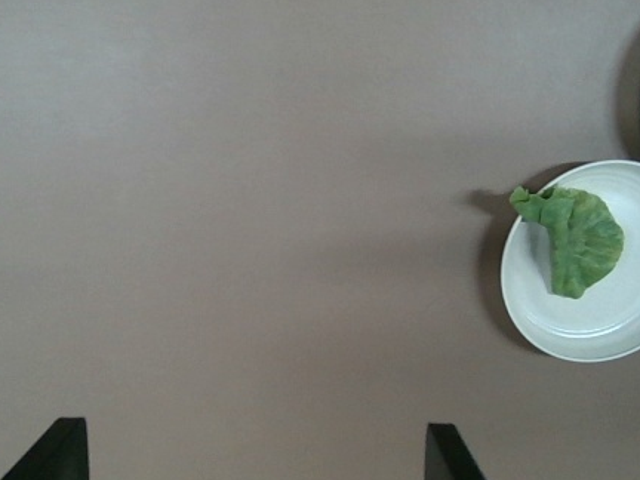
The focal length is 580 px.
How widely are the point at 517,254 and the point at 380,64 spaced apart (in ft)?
0.722

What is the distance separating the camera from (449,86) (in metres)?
0.522

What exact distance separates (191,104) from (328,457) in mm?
378

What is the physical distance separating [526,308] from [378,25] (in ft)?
0.990

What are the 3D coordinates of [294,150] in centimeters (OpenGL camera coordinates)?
(-2.4, 8.1, -52.1)

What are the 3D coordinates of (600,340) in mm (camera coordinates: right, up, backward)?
(279, -100, -584)

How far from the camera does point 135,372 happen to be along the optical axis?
0.556 metres

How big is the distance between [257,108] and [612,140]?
13.17 inches

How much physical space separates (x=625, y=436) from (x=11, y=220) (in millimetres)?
660

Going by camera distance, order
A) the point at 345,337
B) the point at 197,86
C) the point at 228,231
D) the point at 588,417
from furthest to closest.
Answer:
the point at 588,417 > the point at 345,337 > the point at 228,231 > the point at 197,86

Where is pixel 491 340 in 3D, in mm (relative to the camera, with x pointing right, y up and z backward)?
(171, -100, -585)

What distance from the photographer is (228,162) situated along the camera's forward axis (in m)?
0.518

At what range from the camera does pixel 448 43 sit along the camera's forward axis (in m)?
0.514

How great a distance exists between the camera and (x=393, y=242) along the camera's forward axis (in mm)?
551

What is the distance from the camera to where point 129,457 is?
1.889 ft

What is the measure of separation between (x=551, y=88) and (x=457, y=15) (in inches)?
4.38

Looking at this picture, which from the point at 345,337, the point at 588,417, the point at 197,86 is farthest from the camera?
the point at 588,417

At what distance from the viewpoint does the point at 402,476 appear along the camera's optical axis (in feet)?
2.004

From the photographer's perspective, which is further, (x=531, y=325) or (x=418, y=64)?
(x=531, y=325)

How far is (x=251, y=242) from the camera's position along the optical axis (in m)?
0.537

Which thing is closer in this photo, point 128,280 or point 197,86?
point 197,86

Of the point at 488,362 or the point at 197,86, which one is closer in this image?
the point at 197,86

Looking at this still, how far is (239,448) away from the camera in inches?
23.05
